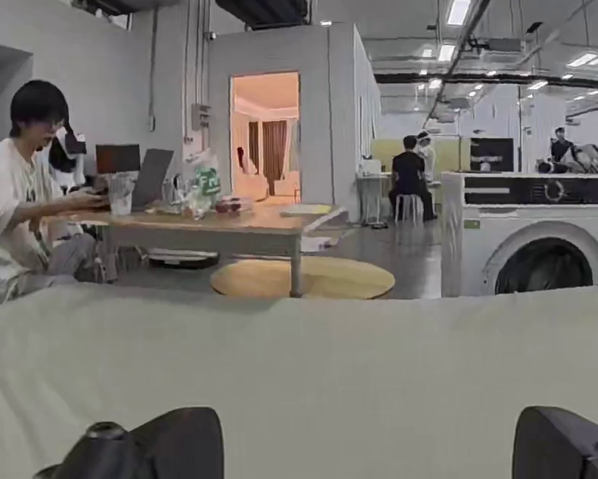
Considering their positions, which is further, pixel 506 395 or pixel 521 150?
pixel 521 150

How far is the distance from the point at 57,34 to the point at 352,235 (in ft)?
14.980

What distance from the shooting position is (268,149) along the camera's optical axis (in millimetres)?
6692

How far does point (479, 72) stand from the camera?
726.8cm

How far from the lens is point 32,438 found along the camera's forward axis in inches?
16.11

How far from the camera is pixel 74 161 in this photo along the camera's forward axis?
3.394 meters

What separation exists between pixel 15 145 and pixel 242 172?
537.6 centimetres

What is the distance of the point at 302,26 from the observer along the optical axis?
597.5 cm

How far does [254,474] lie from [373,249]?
426.5 cm

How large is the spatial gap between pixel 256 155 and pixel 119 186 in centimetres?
559.0

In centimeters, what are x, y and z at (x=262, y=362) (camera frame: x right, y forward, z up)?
(-6.1, 64.8, -19.4)

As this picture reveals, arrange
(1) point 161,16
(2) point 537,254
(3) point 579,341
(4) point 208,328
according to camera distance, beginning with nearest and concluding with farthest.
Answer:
(3) point 579,341
(4) point 208,328
(2) point 537,254
(1) point 161,16

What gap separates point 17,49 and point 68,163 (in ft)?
6.291

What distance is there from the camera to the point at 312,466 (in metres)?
0.391

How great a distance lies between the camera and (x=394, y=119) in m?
7.537

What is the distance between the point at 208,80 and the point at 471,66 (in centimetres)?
498.7

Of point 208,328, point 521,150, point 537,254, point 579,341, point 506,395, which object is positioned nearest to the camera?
point 506,395

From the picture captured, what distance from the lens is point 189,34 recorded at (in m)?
5.737

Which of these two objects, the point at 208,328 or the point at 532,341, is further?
the point at 208,328

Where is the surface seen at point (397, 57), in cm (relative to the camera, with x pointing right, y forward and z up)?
(180.7, 739.0, 348.4)

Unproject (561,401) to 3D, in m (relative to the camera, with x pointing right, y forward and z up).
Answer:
(0.326, 0.439, -0.213)

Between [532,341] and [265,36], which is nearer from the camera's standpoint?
[532,341]

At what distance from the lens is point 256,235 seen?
3.792 ft
